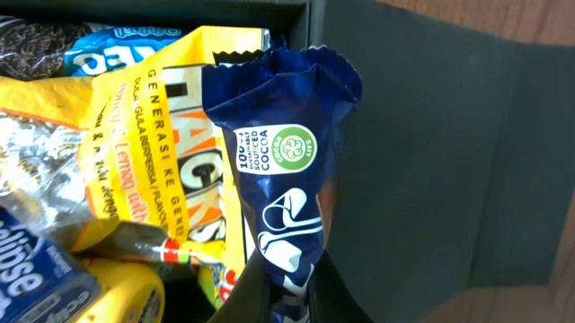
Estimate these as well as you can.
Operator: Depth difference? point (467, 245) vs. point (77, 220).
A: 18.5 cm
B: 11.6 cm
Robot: B
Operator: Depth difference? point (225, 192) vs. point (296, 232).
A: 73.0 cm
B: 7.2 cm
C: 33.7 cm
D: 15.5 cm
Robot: B
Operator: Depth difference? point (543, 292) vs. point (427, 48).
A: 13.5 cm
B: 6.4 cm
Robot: B
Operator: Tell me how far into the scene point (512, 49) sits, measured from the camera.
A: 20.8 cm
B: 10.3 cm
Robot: A
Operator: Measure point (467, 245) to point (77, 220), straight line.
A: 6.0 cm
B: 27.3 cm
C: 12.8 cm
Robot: B
